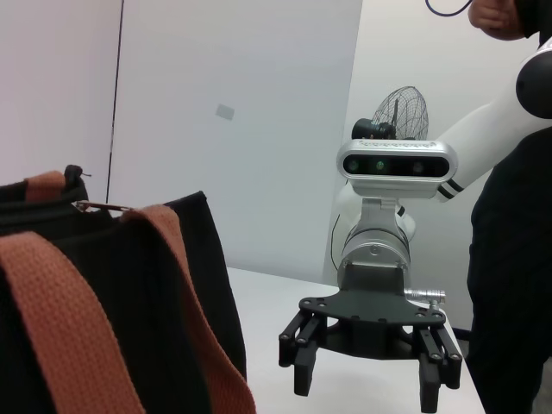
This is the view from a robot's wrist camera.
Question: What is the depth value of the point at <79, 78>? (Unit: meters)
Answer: Around 0.825 meters.

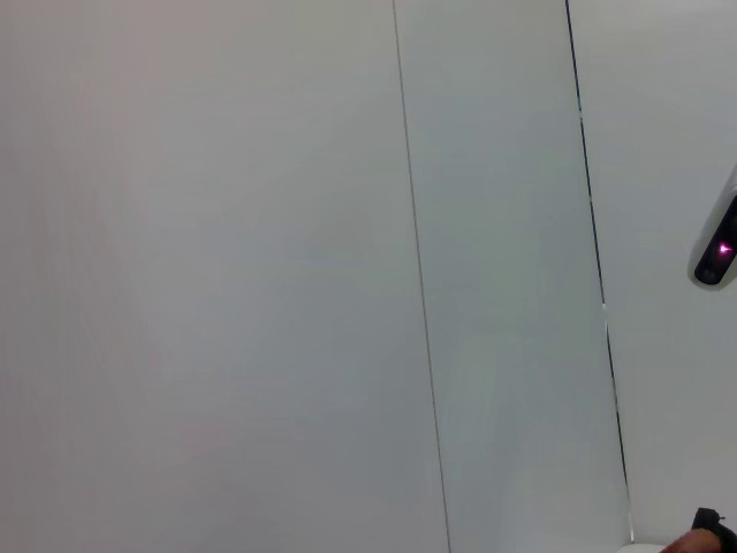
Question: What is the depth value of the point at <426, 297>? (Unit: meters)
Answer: Around 0.714 meters.

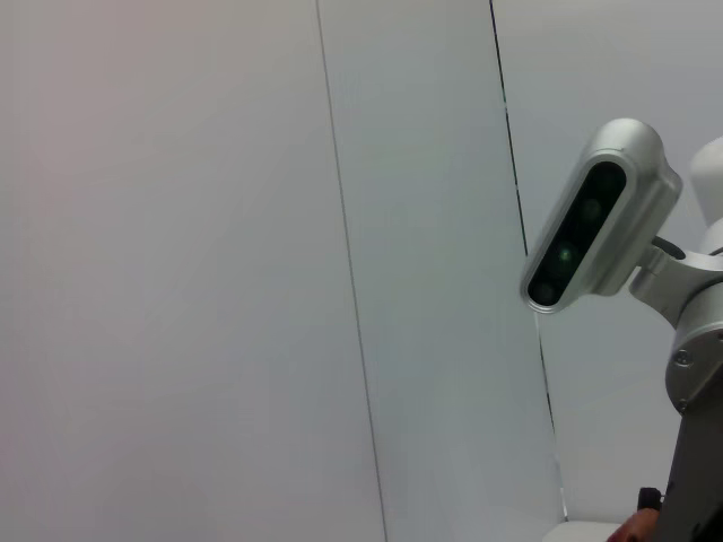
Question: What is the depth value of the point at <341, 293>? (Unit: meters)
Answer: Around 0.684 meters.

